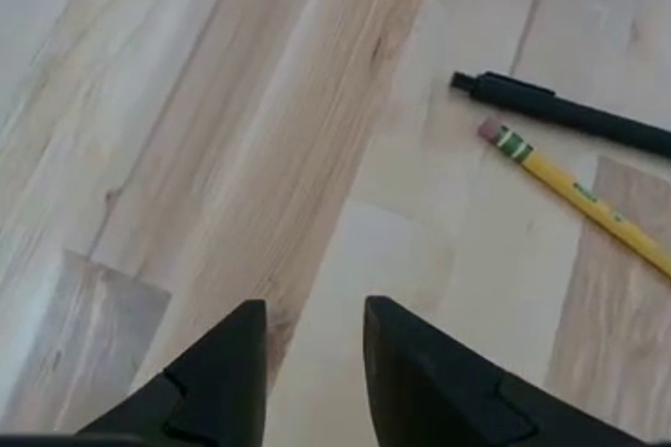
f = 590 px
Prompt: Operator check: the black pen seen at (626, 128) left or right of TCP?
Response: Right.

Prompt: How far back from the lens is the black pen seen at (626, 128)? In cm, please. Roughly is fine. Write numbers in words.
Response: Twenty-three centimetres.

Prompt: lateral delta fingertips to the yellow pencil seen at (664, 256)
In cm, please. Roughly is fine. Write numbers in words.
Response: Right by fourteen centimetres.

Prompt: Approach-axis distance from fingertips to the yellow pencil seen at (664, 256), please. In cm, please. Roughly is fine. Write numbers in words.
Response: Ten centimetres.

